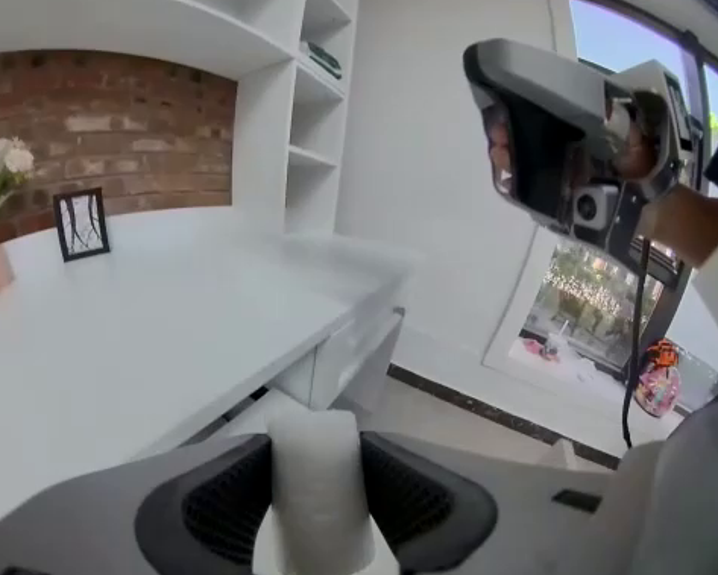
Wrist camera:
far object the spot at pixel (522,304) vs the white cylinder:
spot at pixel (522,304)
camera range to the spot at pixel (465,399) (inches):
35
